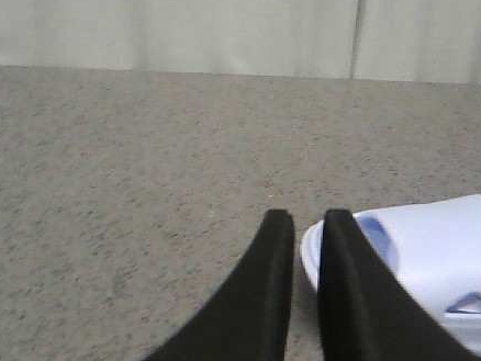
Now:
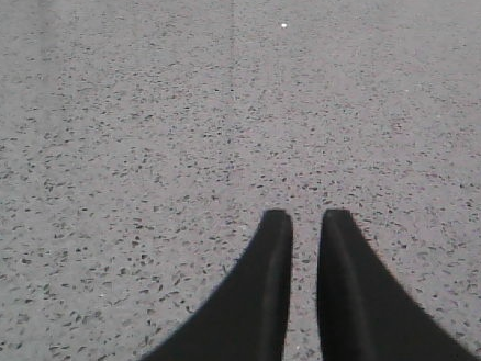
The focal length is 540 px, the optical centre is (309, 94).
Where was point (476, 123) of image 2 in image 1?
[201, 262]
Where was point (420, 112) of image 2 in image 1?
[145, 261]
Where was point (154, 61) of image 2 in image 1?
out of view
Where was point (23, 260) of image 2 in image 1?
out of view
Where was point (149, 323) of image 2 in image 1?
out of view
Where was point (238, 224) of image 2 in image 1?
out of view
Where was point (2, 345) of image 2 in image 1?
out of view
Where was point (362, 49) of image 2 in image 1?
[92, 180]
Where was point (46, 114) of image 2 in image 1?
out of view
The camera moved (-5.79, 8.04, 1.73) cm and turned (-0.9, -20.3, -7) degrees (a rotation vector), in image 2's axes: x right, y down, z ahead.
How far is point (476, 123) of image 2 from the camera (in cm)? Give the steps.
Same point in image 1: (201, 262)
Lens distortion: small
Without the rotation = (201, 262) rotated by (0.9, 20.3, 7) degrees = (375, 248)
Parallax in y = 248 - 123 = 125 px
Pixels from centre = 248 - 94 = 154 px
Depth = (focal length * move down - pixels from centre * move ahead) / parallax = (540 * 8.04 - 154 * 1.73) / 125 = (4341.6 - 266.42) / 125 = 4075.18 / 125 = 32.6 cm
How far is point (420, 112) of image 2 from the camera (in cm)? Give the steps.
Same point in image 1: (145, 261)
Lens distortion: small
Without the rotation = (145, 261) rotated by (0.9, 20.3, 7) degrees = (324, 235)
Parallax in y = 235 - 112 = 123 px
Pixels from centre = 235 - 94 = 141 px
Depth = (focal length * move down - pixels from centre * move ahead) / parallax = (540 * 8.04 - 141 * 1.73) / 123 = (4341.6 - 243.93) / 123 = 4097.67 / 123 = 33.3 cm
